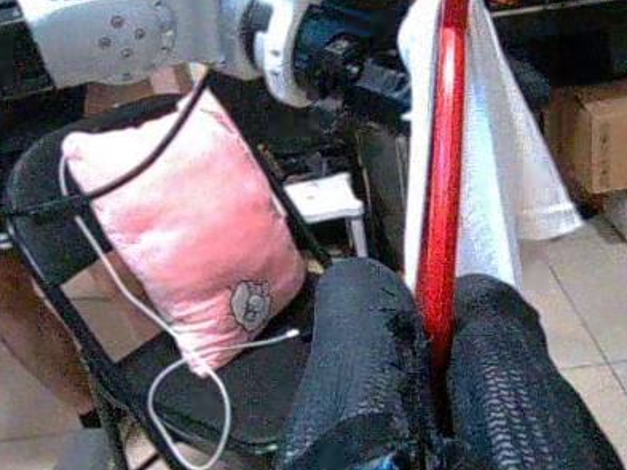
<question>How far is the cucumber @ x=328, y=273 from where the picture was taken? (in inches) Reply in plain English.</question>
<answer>I can't find the cucumber in this picture.</answer>
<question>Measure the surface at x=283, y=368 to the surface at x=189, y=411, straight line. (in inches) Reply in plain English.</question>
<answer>The surface at x=283, y=368 and the surface at x=189, y=411 are 5.3 in apart.</answer>
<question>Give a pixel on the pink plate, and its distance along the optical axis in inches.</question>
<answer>I can't spot any pink plate.</answer>
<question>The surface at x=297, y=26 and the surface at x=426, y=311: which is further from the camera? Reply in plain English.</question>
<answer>Comparing the surface at x=426, y=311 and the surface at x=297, y=26, the more distant object is the surface at x=297, y=26.</answer>
